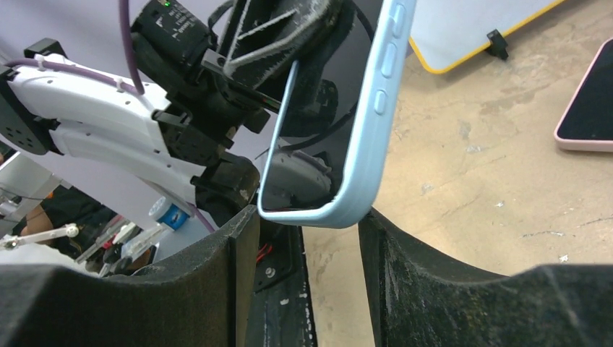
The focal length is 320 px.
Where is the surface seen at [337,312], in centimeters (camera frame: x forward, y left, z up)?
(33.2, -2.7, -14.2)

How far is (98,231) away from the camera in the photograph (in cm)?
145.8

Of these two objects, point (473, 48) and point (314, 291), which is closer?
point (314, 291)

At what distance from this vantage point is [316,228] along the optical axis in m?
0.45

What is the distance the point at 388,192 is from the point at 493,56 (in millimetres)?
253

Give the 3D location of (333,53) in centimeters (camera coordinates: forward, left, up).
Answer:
(12.7, -0.9, 5.1)

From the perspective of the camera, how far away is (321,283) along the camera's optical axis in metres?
0.38

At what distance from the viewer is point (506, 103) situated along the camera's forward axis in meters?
0.37

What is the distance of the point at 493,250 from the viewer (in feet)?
0.89

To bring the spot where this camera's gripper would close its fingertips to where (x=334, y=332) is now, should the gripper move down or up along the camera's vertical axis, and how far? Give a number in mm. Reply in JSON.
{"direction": "down", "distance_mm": 142}

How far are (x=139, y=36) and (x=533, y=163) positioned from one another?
0.37 metres

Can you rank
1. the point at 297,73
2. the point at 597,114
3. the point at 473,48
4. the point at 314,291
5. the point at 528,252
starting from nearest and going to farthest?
the point at 297,73 → the point at 528,252 → the point at 597,114 → the point at 314,291 → the point at 473,48

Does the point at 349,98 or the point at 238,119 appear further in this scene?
the point at 238,119

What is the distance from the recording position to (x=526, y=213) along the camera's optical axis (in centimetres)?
27.3

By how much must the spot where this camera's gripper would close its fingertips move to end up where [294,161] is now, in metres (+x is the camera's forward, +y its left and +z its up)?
(-0.028, 0.005, 0.022)

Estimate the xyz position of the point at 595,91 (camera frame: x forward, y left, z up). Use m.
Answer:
(0.291, -0.265, 0.082)

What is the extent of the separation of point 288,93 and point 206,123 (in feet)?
0.61

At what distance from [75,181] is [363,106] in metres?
1.00

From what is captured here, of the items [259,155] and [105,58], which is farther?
[259,155]

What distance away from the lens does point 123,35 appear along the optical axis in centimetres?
24.5

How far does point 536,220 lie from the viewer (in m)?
0.26

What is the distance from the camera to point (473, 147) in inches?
14.17

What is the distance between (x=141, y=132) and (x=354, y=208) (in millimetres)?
322

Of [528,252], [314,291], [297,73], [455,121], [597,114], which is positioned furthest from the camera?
[455,121]

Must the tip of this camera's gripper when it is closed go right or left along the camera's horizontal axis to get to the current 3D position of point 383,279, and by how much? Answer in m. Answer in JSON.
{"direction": "right", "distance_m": 0.023}

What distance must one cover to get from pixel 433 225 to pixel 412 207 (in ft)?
0.13

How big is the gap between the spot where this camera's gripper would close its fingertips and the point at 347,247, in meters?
0.25
